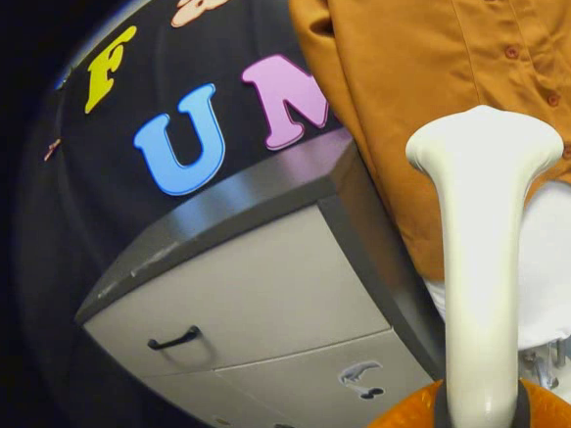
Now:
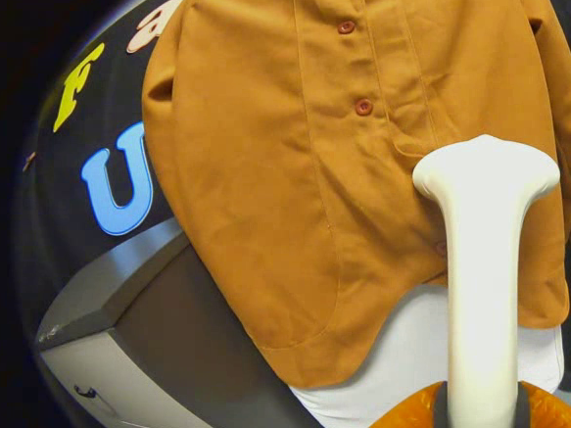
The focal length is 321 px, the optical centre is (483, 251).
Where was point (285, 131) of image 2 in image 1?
[451, 64]
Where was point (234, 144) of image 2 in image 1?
[408, 70]
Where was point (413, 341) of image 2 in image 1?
[537, 233]
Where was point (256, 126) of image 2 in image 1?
[427, 58]
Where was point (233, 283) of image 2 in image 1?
[400, 181]
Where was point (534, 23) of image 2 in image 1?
out of view
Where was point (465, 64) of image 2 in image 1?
out of view
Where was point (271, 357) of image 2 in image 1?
[419, 251]
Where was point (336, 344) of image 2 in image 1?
hidden
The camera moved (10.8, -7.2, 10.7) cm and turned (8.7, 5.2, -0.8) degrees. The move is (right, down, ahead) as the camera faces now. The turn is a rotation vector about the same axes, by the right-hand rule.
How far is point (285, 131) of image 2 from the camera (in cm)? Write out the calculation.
Match in image 1: (451, 64)
Lens distortion: too large to triangulate
Depth by eye ≈ 21.3 cm
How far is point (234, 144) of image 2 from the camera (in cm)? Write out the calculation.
Match in image 1: (408, 70)
Lens distortion: too large to triangulate
Depth by eye ≈ 19.4 cm
